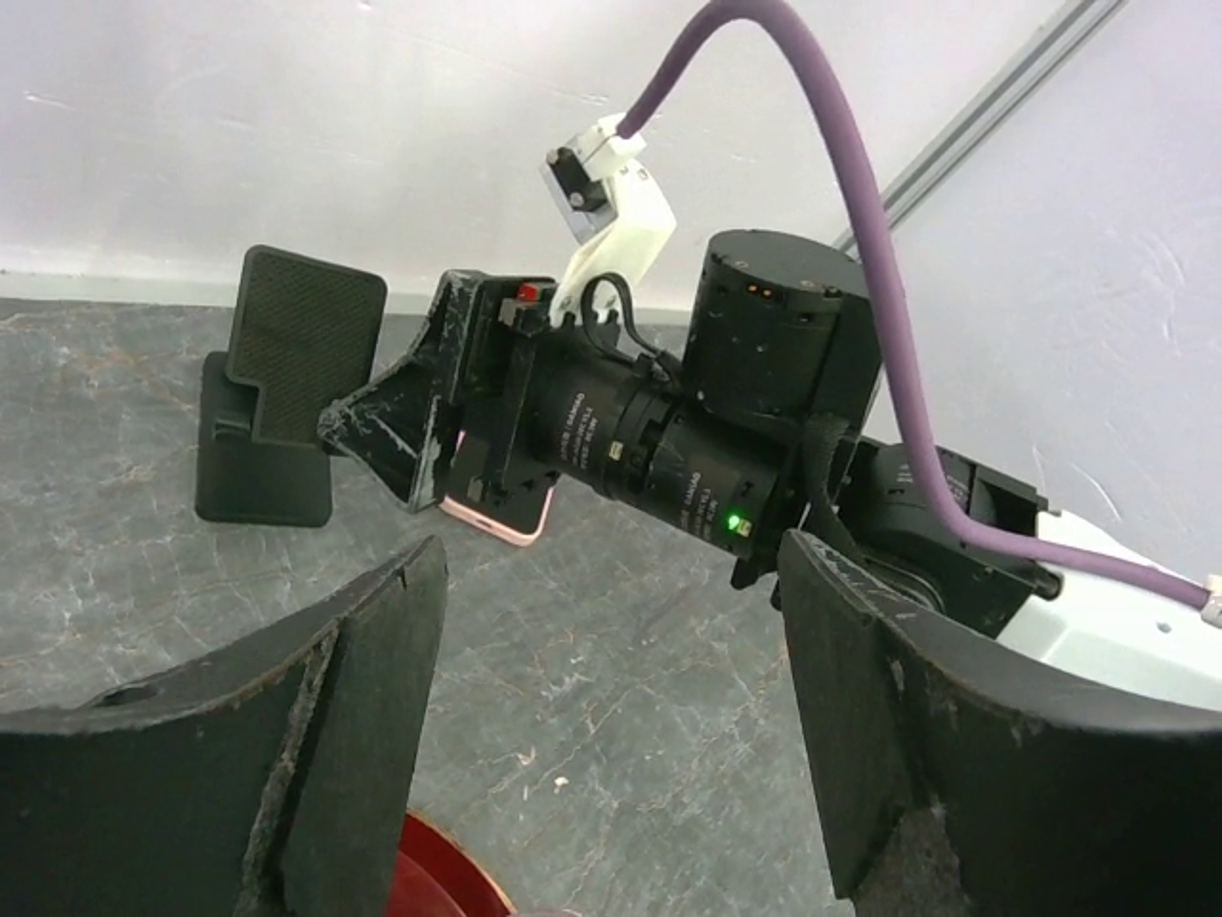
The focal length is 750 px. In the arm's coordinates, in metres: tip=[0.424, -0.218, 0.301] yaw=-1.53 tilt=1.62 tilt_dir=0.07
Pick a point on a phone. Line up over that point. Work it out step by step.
Phone: pixel (524, 526)
Spot straight below the gripper: (296, 882)
Offset right in the image ≈ 0.083 m
Offset up in the image ≈ 0.221 m
Image right, in the arm's axes = (cos(yaw), sin(yaw)) = (cos(-1.53), sin(-1.53)) = (0.041, -0.999)
Image up, in the arm's axes = (-sin(yaw), cos(yaw)) = (0.999, 0.041)
Move = offset right × image right + offset up × image up = 0.083 × (0.041, -0.999) + 0.221 × (0.999, 0.041) = (0.224, -0.074) m
New position = tip + move = (0.424, -0.218) + (0.224, -0.074) = (0.648, -0.292) m
Distance to move = √(0.224² + (-0.074)²) = 0.236 m
Lined up before the move (within 0.02 m)? 0.236 ≥ 0.02, so no
